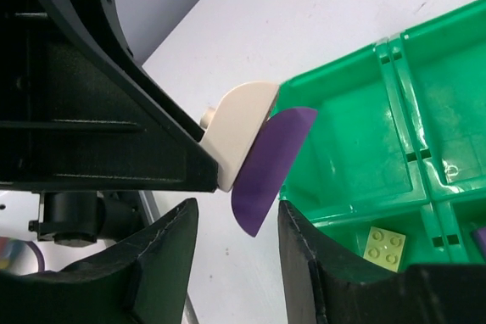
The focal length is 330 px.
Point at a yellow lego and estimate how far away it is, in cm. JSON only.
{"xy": [383, 249], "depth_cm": 30.5}
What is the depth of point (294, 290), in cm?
8.8
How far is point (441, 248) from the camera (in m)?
0.234
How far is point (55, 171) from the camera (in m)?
0.131
